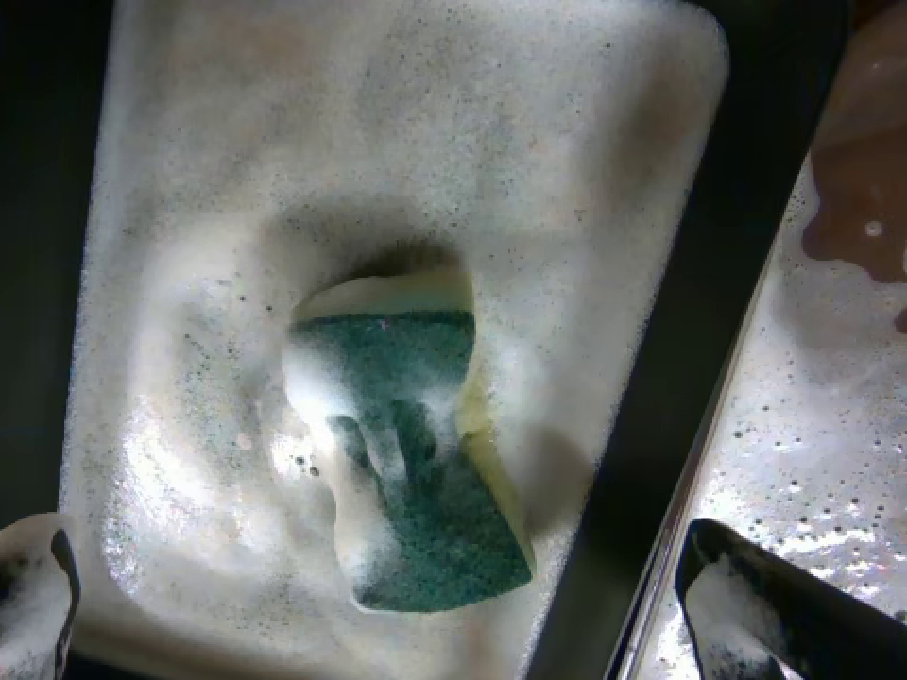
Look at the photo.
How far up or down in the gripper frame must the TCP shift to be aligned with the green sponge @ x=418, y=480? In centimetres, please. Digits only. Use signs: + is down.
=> 3.4
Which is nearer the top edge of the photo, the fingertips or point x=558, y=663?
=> the fingertips
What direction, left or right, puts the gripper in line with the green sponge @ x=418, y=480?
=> right
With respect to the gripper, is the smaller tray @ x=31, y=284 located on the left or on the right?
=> left
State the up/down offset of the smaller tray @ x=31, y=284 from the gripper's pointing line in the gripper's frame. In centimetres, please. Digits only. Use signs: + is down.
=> -0.5
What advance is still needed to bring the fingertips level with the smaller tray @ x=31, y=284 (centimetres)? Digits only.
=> 10.9
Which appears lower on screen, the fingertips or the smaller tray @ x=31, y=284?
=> the fingertips
